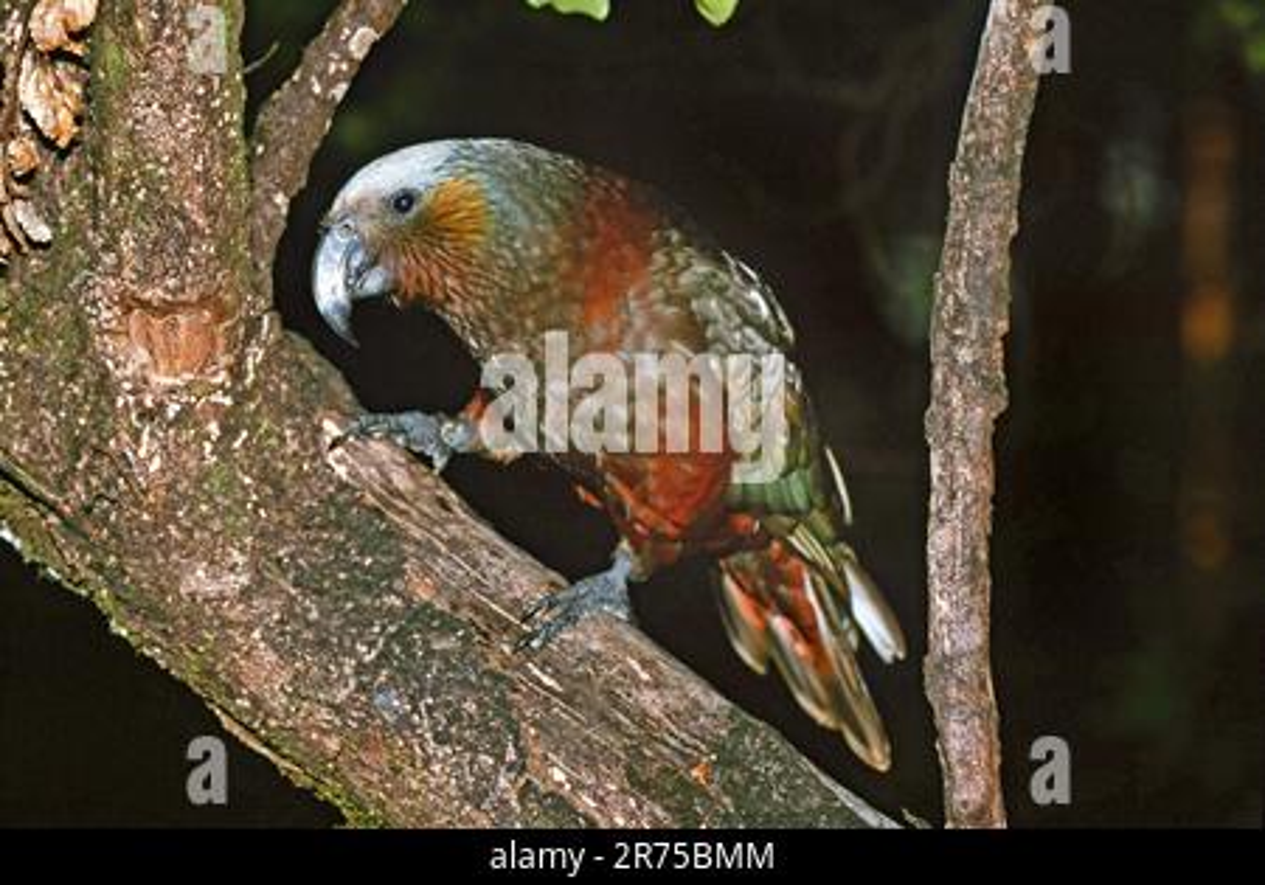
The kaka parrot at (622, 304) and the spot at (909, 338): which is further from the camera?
The spot at (909, 338).

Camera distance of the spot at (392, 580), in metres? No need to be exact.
Approx. 1.09 m.

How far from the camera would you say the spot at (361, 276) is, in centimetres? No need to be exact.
Approx. 121 cm.

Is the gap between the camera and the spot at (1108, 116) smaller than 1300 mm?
No.

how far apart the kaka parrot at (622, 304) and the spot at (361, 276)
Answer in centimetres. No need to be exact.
Approx. 13 cm.

